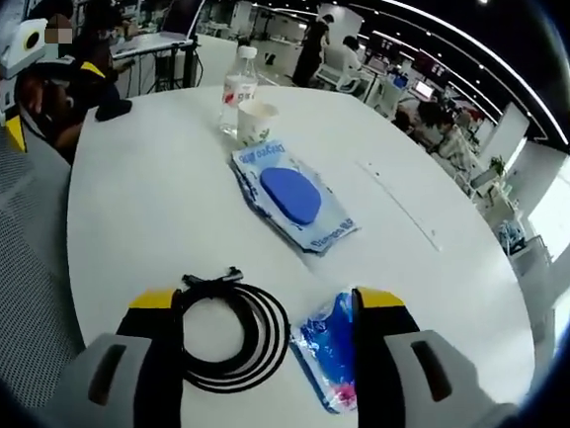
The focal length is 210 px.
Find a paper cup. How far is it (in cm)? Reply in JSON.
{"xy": [256, 116], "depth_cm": 31.6}
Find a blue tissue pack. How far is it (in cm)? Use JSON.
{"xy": [283, 190], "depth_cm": 31.0}
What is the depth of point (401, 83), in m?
2.397
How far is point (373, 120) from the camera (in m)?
0.773
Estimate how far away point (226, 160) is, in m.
0.349
